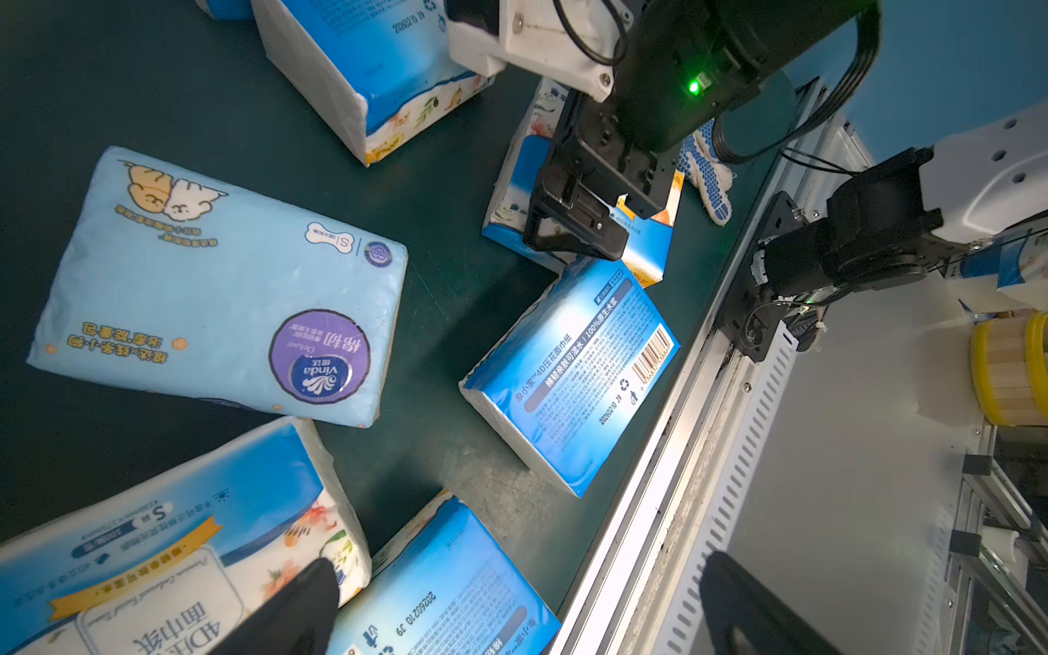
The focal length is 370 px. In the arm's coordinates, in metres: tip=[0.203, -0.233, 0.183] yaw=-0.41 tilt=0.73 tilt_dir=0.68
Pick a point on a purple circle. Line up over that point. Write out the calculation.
Purple circle: pixel (318, 349)
Where the gripper would land: (423, 462)
Error right in the image: about -0.062 m
Error up in the image: about 0.062 m
Image right, in the arm's axes = (cos(yaw), sin(yaw)) = (cos(-0.41), sin(-0.41)) = (0.917, -0.399)
Image up, in the arm's axes = (-sin(yaw), cos(yaw)) = (0.399, 0.917)
Move = error right * image right + error up * image up = -0.062 * (0.917, -0.399) + 0.062 * (0.399, 0.917) = (-0.032, 0.082) m
New position = tip + move = (0.203, -0.233) + (-0.032, 0.082) = (0.171, -0.151) m
Distance to move = sqrt((-0.032)^2 + 0.082^2) = 0.088 m
Already lined up (within 0.02 m)? 0.088 >= 0.02, so no
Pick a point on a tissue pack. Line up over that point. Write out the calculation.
Tissue pack: pixel (147, 571)
Where the gripper would land: (423, 462)
Error right in the image: about -0.115 m
Error up in the image: about -0.023 m
Image right, in the arm's axes = (cos(yaw), sin(yaw)) = (cos(-0.41), sin(-0.41)) = (0.917, -0.399)
Image up, in the arm's axes = (-sin(yaw), cos(yaw)) = (0.399, 0.917)
Move = error right * image right + error up * image up = -0.115 * (0.917, -0.399) + (-0.023) * (0.399, 0.917) = (-0.115, 0.025) m
New position = tip + move = (0.203, -0.233) + (-0.115, 0.025) = (0.088, -0.208) m
Distance to move = sqrt((-0.115)^2 + 0.025^2) = 0.118 m
Already lined up (within 0.02 m)? 0.118 >= 0.02, so no
